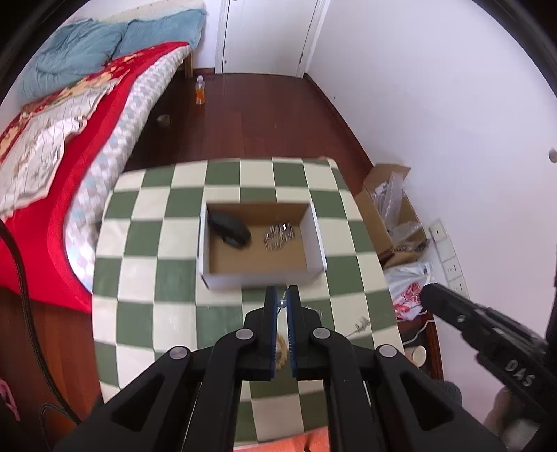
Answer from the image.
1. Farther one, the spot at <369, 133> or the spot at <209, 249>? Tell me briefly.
the spot at <369, 133>
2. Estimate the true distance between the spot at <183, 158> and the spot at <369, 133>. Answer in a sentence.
I'd say 1083 millimetres.
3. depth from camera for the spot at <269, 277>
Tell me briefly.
Close to 299 millimetres.
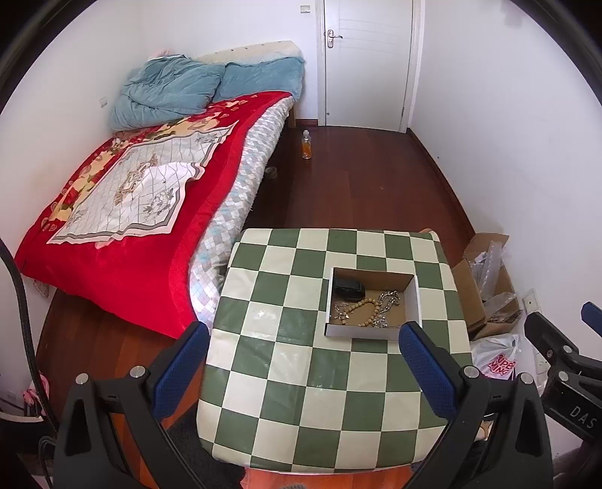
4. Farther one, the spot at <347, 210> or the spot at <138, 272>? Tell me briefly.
the spot at <347, 210>
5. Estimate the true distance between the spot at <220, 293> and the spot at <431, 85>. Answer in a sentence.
I'd say 2092 millimetres.
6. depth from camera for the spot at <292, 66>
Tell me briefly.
Close to 1412 millimetres.
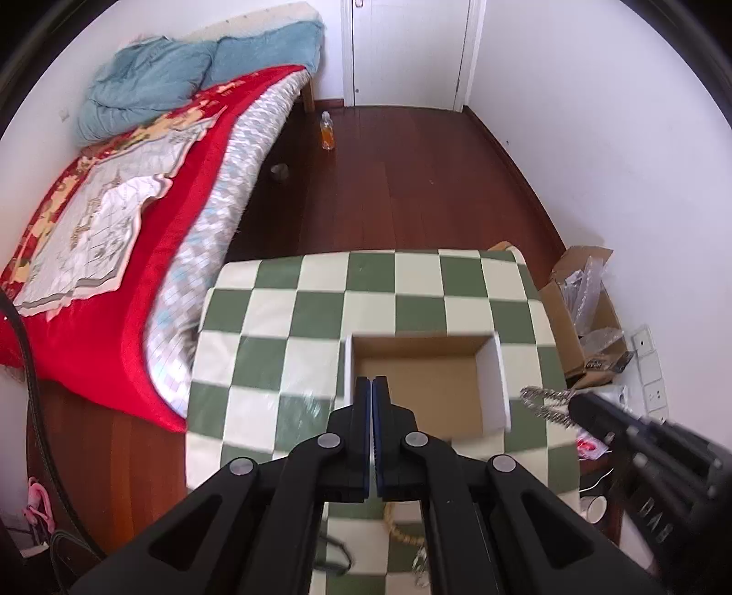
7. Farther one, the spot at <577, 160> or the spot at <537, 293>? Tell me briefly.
the spot at <577, 160>
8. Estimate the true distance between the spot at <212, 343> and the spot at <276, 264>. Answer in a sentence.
I'd say 163 millimetres.
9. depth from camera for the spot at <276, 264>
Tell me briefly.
Close to 439 millimetres.
